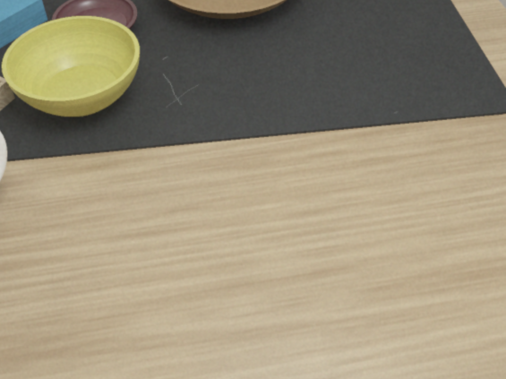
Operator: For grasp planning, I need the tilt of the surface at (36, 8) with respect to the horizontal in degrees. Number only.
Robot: 90
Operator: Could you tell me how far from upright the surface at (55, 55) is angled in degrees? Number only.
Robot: 39
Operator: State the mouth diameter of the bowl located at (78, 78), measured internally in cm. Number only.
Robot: 8.2
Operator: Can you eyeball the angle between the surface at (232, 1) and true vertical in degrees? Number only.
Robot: 90
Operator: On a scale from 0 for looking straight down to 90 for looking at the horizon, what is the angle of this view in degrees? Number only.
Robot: 41
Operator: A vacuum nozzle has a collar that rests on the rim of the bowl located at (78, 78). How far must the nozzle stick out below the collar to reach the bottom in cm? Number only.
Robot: 2.7
